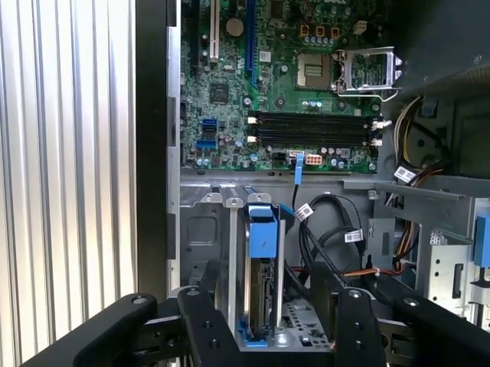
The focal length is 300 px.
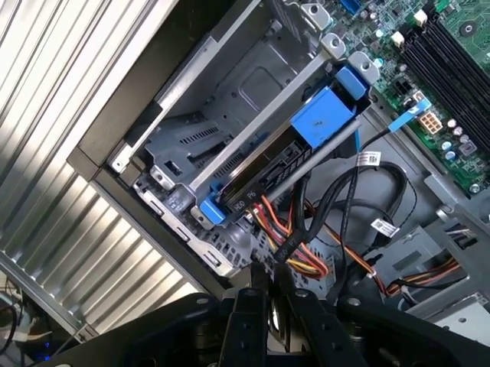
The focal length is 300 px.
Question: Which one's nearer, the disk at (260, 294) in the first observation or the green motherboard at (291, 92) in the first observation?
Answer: disk

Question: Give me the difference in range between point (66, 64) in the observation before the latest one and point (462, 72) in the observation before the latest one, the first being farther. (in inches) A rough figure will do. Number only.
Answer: 3

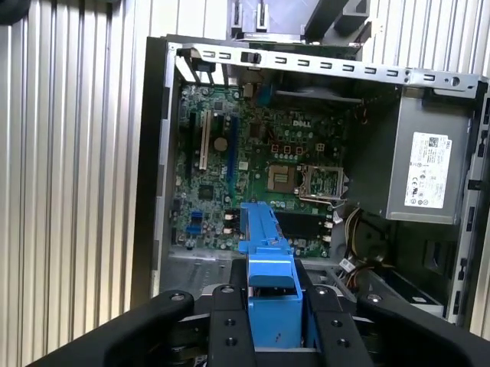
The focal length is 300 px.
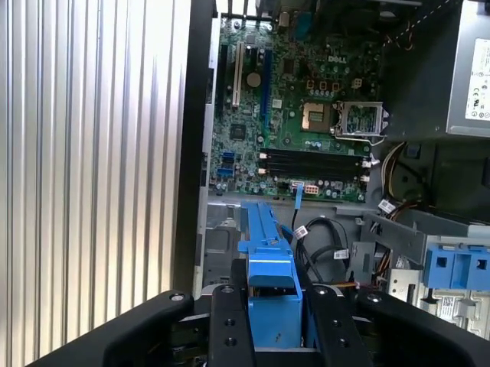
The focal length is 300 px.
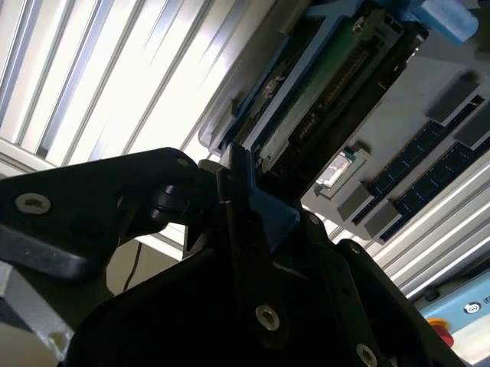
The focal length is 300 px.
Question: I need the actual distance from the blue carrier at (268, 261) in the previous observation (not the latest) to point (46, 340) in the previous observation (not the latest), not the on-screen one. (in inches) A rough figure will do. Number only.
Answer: 19

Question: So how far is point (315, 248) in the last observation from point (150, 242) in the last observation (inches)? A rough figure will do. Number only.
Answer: 10

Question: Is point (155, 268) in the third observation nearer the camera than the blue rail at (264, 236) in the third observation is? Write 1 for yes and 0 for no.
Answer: 0

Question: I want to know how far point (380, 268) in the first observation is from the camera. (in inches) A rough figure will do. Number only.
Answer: 14

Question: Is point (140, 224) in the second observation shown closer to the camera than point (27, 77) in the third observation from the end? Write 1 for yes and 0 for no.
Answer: 1

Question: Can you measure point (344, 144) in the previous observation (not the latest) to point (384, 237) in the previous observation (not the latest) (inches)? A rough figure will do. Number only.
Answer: 6

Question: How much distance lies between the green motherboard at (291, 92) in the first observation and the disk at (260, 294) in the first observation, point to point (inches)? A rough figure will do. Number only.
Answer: 9

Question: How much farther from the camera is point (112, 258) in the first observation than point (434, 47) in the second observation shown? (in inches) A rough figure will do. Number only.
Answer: 5

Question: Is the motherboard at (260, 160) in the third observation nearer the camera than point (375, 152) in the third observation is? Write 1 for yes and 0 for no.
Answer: 0

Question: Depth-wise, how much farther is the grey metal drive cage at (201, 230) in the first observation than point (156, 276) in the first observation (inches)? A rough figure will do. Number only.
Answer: 7

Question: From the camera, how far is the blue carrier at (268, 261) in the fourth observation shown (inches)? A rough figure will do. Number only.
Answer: 5

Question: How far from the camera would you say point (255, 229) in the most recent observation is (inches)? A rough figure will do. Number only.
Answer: 4

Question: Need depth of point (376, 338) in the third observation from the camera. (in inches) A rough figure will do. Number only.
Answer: 4

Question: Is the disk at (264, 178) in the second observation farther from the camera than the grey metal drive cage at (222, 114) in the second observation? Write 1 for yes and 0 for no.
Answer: 0

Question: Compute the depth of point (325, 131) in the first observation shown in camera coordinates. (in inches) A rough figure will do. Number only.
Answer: 14

